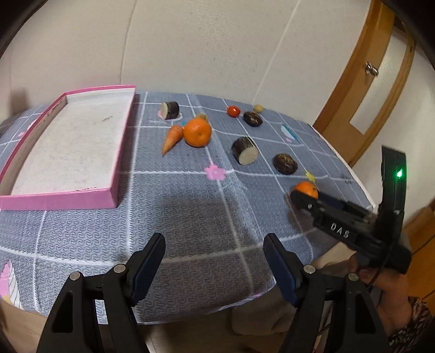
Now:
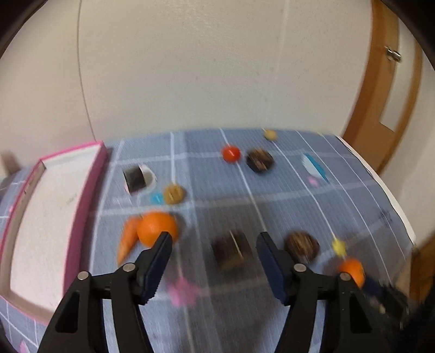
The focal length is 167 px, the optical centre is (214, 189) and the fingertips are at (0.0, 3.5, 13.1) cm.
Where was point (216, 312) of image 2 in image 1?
[241, 182]
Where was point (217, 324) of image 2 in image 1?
[243, 188]
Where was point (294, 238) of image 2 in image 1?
[281, 155]
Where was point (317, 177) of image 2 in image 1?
[291, 138]
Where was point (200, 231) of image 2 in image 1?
[221, 143]
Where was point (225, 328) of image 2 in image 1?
[249, 193]
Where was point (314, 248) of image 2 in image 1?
[294, 165]
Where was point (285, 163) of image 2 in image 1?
[269, 126]
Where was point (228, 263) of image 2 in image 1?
[245, 156]
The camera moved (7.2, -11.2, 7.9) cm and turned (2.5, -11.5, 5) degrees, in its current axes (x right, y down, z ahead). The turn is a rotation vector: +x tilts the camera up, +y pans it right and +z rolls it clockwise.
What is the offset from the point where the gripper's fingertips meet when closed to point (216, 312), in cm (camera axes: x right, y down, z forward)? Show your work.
Same point in image 1: (241, 182)
Lens distortion: too large to triangulate
Estimated depth ≈ 12.2 cm
Right of the camera ≈ 0.2 cm
Down from the camera ≈ 11.3 cm
From the fingertips = (right, down, depth) - fingertips = (0.2, 11.3, 12.2) - (0.0, 3.5, 13.1) = (0.2, 7.8, -0.9) cm
Between the fingers? no
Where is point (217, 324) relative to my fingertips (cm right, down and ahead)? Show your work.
Same point in image 1: (243, 188)
Lens distortion: too large to triangulate
Estimated depth ≈ 11.4 cm
Right of the camera ≈ 0.3 cm
Down from the camera ≈ 12.1 cm
From the fingertips = (right, down, depth) - fingertips = (0.3, 12.1, 11.4) - (0.0, 3.5, 13.1) = (0.3, 8.6, -1.7) cm
Between the fingers? no
